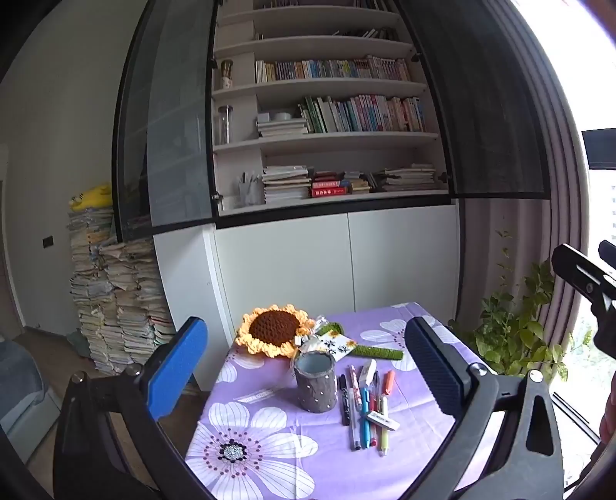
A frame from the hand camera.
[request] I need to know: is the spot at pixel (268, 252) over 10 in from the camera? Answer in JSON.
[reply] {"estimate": true}
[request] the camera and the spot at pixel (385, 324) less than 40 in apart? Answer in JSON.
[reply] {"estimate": true}
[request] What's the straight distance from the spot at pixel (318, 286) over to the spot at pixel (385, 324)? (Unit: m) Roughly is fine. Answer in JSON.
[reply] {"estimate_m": 0.35}
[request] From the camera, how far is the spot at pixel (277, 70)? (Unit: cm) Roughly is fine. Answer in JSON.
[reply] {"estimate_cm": 91}
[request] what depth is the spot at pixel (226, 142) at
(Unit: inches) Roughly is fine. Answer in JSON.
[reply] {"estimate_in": 34}
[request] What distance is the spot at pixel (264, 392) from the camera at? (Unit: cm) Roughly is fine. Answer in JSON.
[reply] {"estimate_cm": 41}
